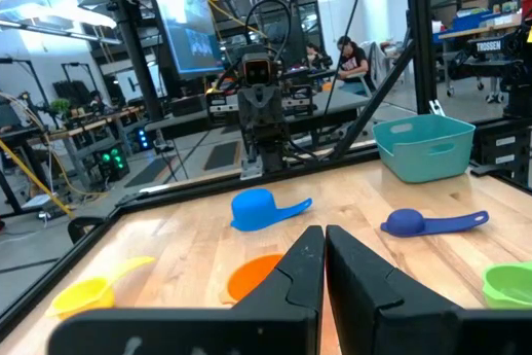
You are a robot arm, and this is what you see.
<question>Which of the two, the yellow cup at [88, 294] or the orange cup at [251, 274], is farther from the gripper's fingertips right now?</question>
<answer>The yellow cup</answer>
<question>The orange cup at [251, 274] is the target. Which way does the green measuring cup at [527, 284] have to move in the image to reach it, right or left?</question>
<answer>Left</answer>
